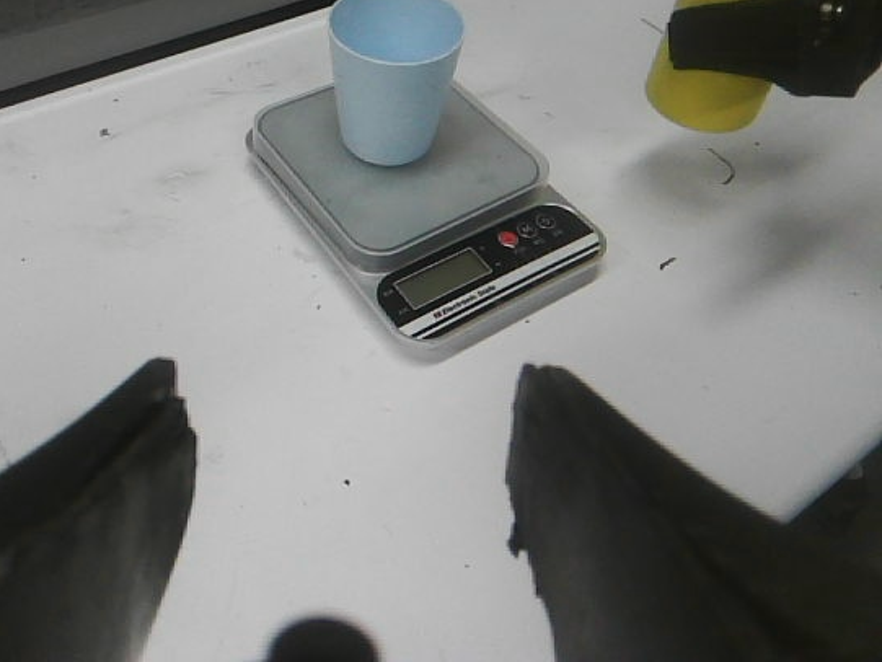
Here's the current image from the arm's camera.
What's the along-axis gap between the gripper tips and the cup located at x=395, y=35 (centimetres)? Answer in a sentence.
The fingertips would draw even with the cup located at x=395, y=35 after a forward move of 37.8 cm.
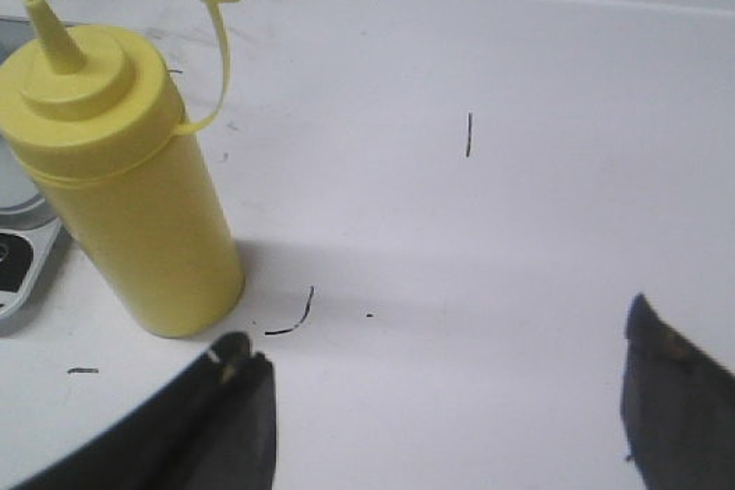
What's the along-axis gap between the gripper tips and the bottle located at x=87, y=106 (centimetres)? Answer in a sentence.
The fingertips would draw even with the bottle located at x=87, y=106 after a forward move of 12.9 cm.
